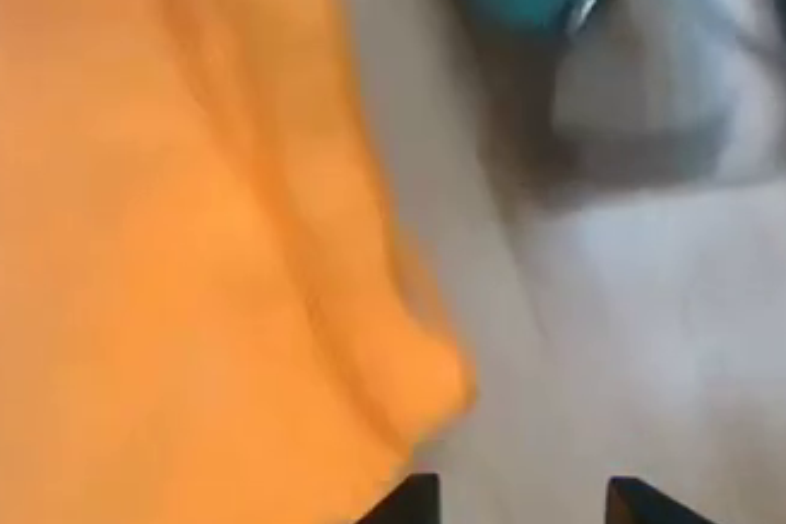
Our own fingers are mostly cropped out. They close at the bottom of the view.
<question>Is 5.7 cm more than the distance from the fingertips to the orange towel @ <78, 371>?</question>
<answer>no</answer>
